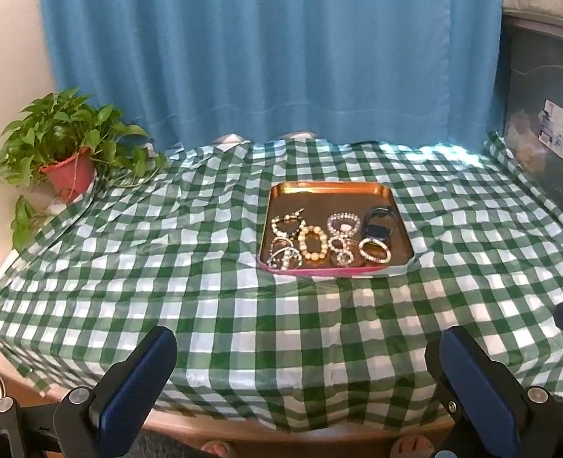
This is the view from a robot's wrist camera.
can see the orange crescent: no
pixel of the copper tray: [329, 192]
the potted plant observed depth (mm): 620
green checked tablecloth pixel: [185, 278]
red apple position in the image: can't see any red apple
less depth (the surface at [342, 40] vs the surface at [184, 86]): surface at [342, 40]
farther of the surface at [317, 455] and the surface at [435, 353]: surface at [317, 455]
